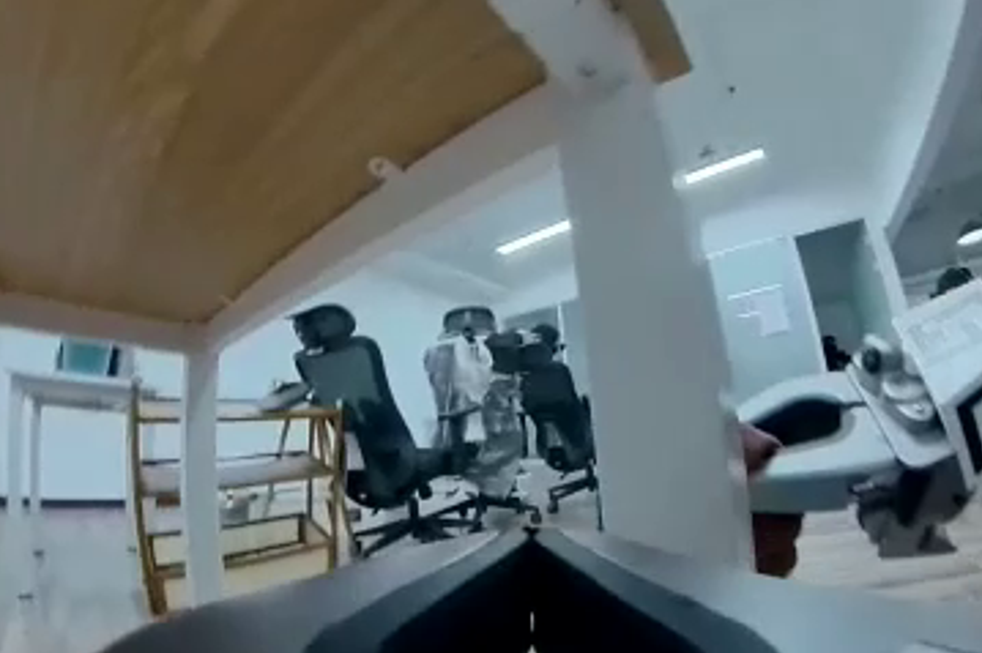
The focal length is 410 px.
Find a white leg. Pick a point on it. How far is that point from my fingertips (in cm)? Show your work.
Where the fingertips would meet: at (554, 521), depth ≈ 11.0 cm
White leg: at (660, 419), depth ≈ 15.2 cm
Forward = object depth - fingertip depth = 15.2 - 11.0 = 4.2 cm
Right of the fingertips ≈ 4.3 cm
Down from the fingertips ≈ -2.0 cm
Distance = √(forward² + right² + down²) = √(4.2² + 4.3² + (-2.0)²) = 6.3 cm
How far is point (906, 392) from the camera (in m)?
0.175
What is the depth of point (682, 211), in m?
0.158
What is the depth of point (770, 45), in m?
3.189
